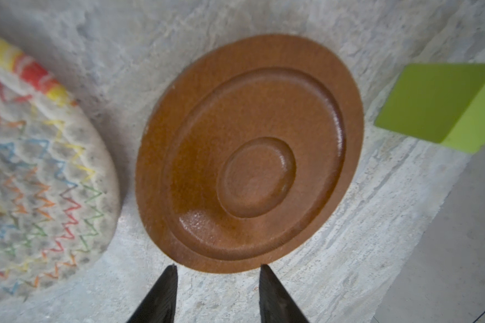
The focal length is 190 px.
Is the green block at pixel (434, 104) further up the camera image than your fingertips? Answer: yes
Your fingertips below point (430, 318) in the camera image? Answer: no
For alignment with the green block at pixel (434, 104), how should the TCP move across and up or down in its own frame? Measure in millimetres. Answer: 98 millimetres to the right; 74 millimetres up
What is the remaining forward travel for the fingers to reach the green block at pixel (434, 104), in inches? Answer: 1.0 inches
